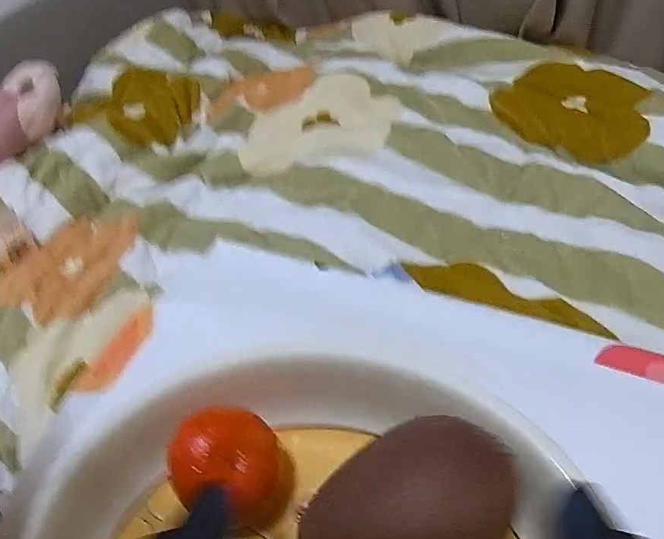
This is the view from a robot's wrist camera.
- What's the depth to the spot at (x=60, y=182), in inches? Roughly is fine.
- 28 in from the camera.
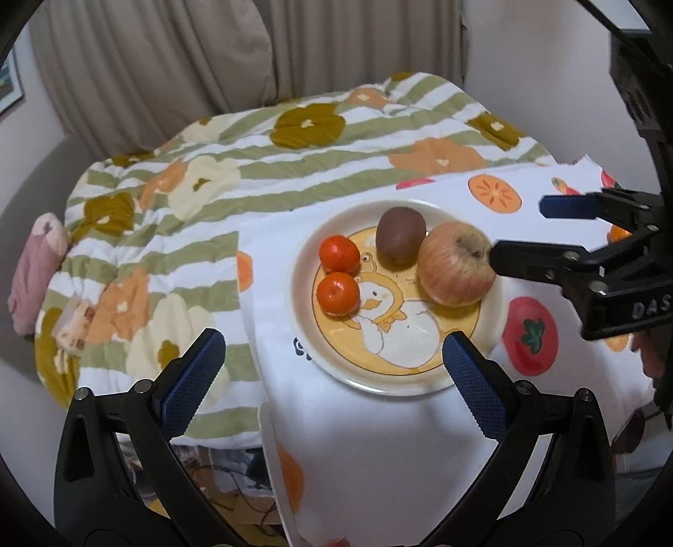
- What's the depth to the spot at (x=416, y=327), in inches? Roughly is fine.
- 8 in from the camera.
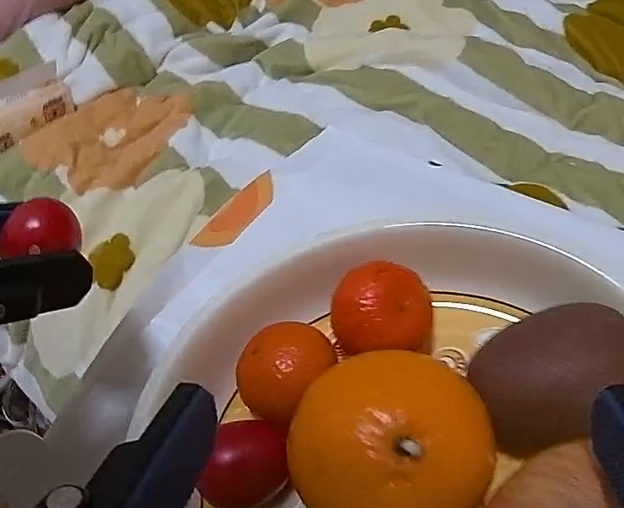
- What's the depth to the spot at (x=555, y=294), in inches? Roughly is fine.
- 7 in from the camera.
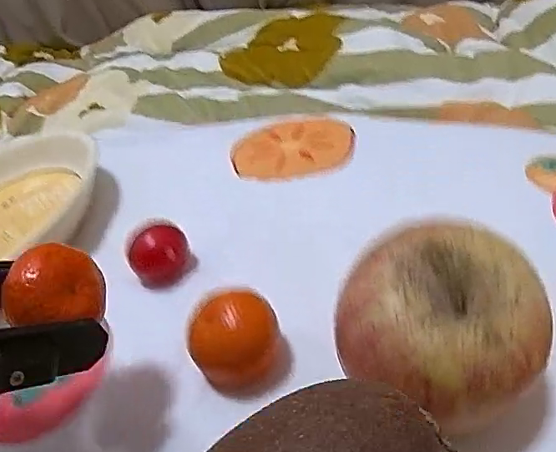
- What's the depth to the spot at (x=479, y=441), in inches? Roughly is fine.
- 6 in from the camera.
